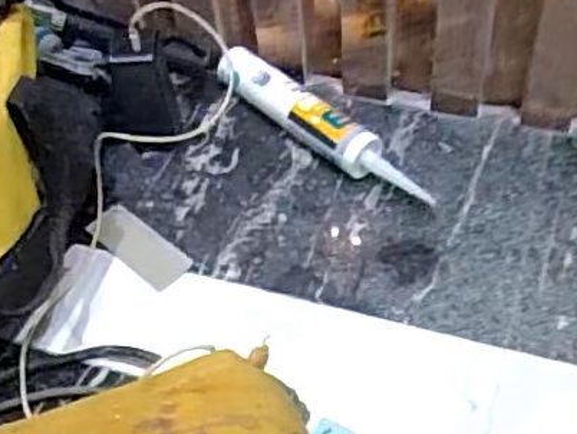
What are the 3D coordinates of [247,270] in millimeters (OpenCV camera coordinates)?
(-41, 54, 805)

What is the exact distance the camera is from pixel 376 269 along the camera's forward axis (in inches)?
31.12

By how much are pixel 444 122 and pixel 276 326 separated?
0.324m

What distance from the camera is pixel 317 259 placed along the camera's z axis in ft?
2.635

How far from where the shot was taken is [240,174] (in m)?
0.884

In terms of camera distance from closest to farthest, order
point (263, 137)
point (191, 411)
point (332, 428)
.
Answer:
point (191, 411) < point (332, 428) < point (263, 137)

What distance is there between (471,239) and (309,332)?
19.4 centimetres

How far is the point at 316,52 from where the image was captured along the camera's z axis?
3.318 feet

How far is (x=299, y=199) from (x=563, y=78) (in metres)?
0.312

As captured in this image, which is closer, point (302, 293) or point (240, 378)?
point (240, 378)

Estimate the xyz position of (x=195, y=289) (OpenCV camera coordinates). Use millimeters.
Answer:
(-91, 71, 792)

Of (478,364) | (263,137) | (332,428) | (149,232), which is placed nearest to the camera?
(332,428)

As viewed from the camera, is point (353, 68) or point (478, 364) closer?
point (478, 364)

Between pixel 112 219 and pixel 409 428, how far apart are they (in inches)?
14.81

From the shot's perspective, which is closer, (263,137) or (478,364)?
(478,364)

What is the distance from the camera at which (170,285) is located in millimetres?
799

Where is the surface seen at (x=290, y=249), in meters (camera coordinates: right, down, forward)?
(0.002, 0.033, 0.820)

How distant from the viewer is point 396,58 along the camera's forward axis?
921 millimetres

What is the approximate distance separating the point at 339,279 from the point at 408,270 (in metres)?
0.068

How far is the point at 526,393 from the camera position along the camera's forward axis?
0.692 meters

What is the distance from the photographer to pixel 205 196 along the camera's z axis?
2.855 ft

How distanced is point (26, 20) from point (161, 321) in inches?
12.02

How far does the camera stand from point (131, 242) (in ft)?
2.726
